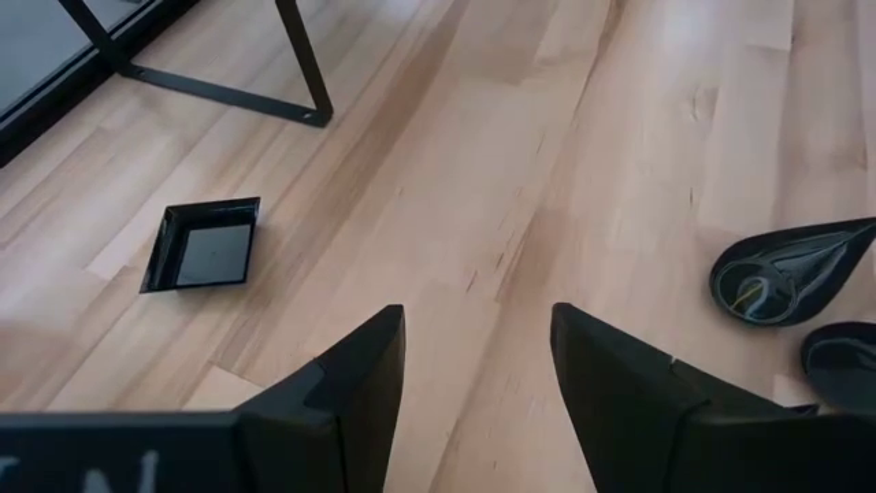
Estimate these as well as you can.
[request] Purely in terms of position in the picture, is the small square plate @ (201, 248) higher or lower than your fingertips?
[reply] In the picture, the small square plate @ (201, 248) appears higher than the fingertips.
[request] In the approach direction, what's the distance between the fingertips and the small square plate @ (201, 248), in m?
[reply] Still 0.164 m.
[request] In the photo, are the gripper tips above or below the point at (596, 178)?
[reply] In the photo, the gripper tips are below the point at (596, 178).
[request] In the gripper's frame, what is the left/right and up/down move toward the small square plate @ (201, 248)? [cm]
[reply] The gripper should go 16.2 cm left and 3.8 cm down.
